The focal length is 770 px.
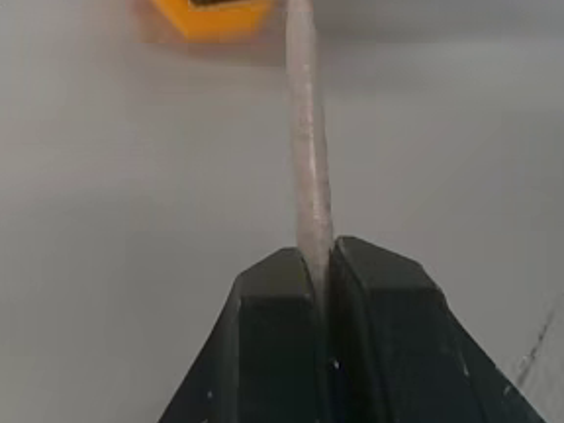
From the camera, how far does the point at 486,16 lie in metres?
0.21

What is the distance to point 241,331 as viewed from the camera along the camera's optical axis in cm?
7.3

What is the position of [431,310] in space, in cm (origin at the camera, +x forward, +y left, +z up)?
(7.6, -1.5, -1.0)

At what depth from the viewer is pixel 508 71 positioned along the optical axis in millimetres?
203

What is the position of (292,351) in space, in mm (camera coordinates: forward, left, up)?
(71, -1, -13)

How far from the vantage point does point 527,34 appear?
8.34 inches

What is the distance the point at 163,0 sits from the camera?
17.5cm

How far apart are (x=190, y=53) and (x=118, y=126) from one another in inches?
1.12

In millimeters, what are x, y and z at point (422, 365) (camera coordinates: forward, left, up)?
(70, -13, -14)

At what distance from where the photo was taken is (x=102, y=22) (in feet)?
0.62

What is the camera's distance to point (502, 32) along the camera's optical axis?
211mm

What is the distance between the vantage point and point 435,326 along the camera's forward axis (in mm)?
74

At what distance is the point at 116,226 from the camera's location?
0.517 ft
